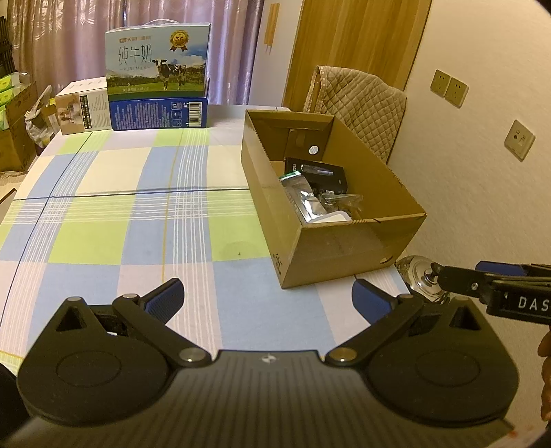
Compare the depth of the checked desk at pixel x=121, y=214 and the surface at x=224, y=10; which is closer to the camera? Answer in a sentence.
The closer one is the checked desk at pixel x=121, y=214.
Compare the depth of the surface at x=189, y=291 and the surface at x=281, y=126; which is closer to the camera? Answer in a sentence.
The closer one is the surface at x=189, y=291.
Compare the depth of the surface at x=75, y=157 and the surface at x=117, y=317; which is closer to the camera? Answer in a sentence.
The closer one is the surface at x=117, y=317.
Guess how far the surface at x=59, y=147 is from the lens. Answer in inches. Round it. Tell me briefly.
Roughly 20 in.
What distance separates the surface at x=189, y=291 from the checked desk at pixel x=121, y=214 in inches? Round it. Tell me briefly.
Around 8 in.
